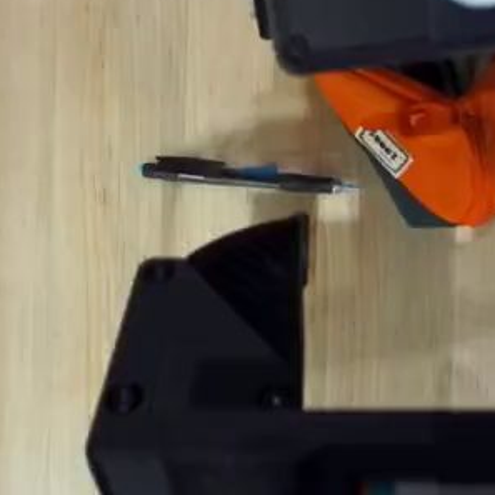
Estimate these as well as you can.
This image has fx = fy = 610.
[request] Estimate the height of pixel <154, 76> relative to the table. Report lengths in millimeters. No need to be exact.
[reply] 0 mm
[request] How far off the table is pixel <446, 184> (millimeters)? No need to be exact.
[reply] 57 mm
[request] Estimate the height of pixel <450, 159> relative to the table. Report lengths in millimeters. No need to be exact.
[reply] 70 mm
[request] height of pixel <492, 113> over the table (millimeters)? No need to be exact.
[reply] 74 mm
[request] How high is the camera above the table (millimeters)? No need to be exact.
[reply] 402 mm
